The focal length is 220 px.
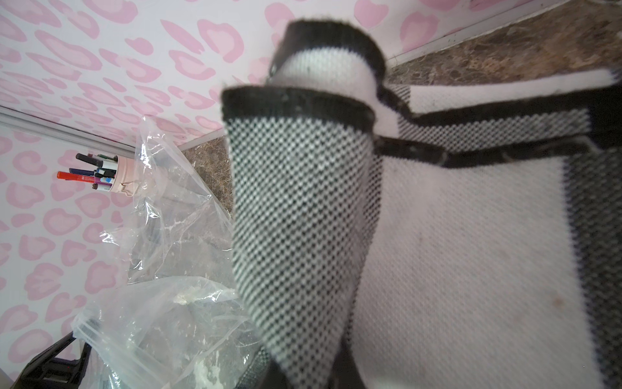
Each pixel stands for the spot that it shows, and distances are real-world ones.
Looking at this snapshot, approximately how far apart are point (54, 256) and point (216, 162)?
563mm

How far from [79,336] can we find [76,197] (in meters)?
0.51

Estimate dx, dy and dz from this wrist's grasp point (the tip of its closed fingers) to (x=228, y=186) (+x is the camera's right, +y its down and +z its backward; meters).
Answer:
(-0.163, -0.067, -0.348)

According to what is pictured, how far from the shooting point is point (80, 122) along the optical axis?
1.903 feet

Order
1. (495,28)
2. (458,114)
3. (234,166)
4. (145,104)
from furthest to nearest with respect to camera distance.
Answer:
(145,104), (495,28), (458,114), (234,166)

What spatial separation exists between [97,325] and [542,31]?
2.084 feet

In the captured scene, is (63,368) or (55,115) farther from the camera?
(55,115)

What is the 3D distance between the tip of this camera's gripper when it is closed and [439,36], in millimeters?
317

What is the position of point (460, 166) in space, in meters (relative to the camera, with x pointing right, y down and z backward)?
(0.063, -0.011, -0.089)

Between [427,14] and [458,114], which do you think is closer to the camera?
[458,114]

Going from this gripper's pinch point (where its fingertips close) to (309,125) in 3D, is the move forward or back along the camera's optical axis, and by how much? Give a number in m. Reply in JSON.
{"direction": "back", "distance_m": 0.040}

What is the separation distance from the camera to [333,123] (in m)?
0.06

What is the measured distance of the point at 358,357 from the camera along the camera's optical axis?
0.279 ft

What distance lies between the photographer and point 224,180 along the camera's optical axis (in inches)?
17.90

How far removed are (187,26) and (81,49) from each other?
0.667 ft

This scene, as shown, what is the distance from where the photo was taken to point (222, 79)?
1.229 ft

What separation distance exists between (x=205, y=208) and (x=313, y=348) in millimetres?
477

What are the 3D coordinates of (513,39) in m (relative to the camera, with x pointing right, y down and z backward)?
(0.196, -0.139, -0.208)

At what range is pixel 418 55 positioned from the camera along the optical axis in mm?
260

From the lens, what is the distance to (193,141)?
1.930 ft

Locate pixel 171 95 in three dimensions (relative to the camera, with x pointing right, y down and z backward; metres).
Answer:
(-0.272, -0.185, -0.431)

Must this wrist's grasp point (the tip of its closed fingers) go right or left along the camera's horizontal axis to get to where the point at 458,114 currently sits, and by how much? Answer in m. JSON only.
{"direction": "right", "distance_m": 0.061}

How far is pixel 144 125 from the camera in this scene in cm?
56.5

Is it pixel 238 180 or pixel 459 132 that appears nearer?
pixel 238 180

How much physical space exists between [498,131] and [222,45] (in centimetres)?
34.4

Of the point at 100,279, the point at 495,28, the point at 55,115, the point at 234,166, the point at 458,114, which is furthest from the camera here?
the point at 100,279

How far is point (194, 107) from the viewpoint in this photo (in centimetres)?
46.4
